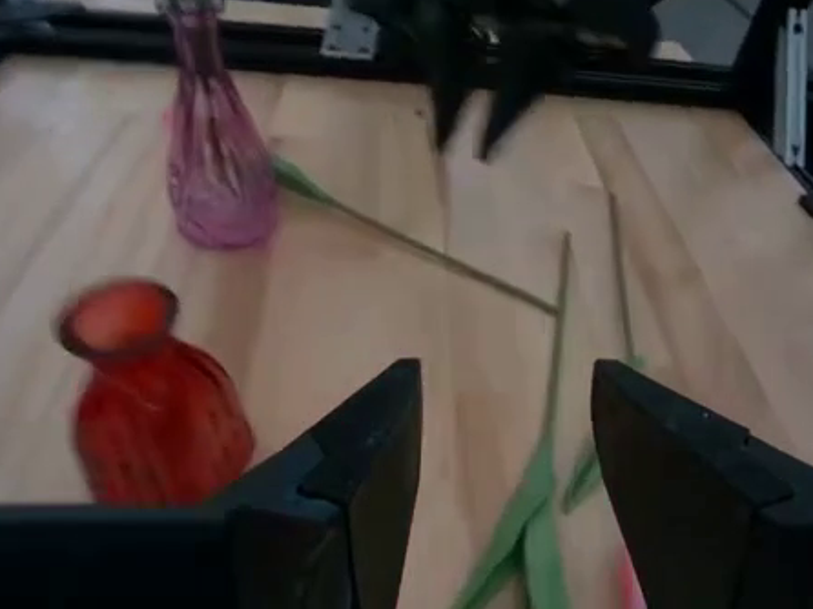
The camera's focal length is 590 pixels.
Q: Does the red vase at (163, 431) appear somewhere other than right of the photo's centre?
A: yes
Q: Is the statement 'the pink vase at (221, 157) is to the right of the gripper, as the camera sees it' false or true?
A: false
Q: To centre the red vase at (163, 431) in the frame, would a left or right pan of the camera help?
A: left
